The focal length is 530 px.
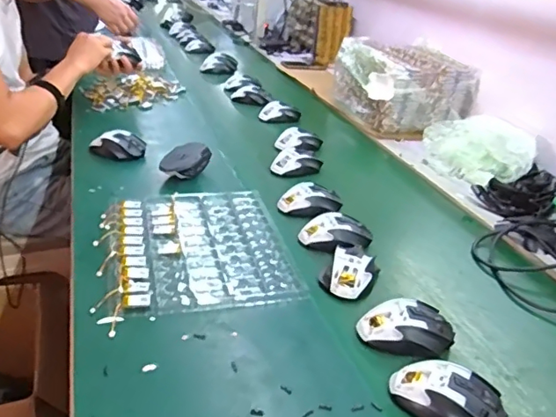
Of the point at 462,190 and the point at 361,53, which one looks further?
the point at 361,53

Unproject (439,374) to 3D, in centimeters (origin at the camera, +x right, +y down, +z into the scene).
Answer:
(17.1, 17.6, 56.1)

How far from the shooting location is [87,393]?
53.1cm

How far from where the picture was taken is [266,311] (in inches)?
26.38

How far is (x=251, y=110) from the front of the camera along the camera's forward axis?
1.440 metres

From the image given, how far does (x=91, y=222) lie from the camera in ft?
2.622

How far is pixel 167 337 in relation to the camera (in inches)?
24.15

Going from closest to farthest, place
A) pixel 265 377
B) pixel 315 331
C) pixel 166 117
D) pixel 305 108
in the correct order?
pixel 265 377
pixel 315 331
pixel 166 117
pixel 305 108

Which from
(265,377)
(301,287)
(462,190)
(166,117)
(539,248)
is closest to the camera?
(265,377)

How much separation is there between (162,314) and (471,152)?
825 millimetres

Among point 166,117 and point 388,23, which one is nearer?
point 166,117

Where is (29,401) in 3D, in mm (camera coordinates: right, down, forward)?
(-445, 345, 945)

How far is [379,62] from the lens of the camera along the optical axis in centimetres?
132.3

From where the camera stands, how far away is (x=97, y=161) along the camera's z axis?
41.27 inches

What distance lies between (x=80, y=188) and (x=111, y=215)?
0.126 m

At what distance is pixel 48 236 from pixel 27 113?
0.324 m

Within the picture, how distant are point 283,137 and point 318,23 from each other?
893 mm

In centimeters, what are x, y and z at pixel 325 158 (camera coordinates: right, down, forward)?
(14.2, -14.7, 156.2)

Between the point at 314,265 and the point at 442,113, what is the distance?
0.749m

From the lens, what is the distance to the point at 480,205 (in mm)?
1015

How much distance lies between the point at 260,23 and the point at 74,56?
119.4 centimetres

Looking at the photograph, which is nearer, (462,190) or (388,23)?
(462,190)

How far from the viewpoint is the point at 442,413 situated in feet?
1.794
